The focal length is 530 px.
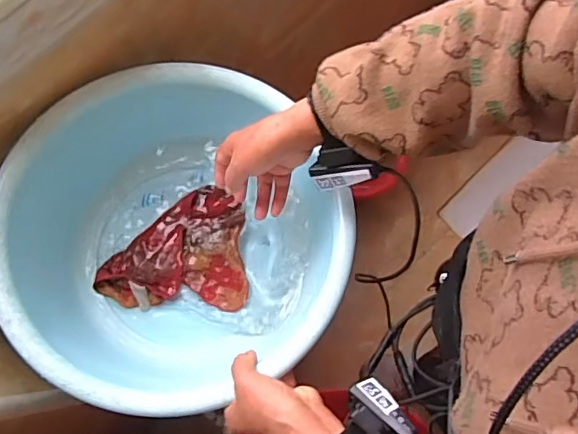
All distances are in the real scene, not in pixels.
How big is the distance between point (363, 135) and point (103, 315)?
39.8 centimetres

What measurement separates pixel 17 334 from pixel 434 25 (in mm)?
469

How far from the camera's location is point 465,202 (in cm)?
135.2

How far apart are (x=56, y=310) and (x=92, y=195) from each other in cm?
15.3

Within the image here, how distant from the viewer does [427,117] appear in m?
0.43

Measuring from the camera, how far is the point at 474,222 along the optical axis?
53.19 inches

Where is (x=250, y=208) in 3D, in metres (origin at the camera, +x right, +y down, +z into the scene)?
(-0.047, -0.010, 0.680)

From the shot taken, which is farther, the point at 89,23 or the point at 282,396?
the point at 89,23

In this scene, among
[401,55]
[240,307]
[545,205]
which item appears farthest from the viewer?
[240,307]

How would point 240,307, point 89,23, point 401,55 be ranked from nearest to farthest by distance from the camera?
point 401,55 < point 89,23 < point 240,307

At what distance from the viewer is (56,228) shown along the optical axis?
0.68 metres

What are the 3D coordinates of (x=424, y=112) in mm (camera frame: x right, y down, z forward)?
(113, -86, 432)

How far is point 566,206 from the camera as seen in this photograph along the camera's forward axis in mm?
326

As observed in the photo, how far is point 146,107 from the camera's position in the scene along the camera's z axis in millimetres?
707

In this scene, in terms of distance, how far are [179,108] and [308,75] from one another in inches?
13.66

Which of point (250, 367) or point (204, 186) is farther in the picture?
point (204, 186)

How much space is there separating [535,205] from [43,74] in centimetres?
50.2

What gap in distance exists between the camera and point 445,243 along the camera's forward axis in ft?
4.48

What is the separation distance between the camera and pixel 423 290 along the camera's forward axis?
1.35 m

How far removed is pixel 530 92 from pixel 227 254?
0.41m

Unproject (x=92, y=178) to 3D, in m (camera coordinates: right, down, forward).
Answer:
(-0.255, -0.050, 0.706)

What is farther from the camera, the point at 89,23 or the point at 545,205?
the point at 89,23

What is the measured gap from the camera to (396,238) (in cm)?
134.8
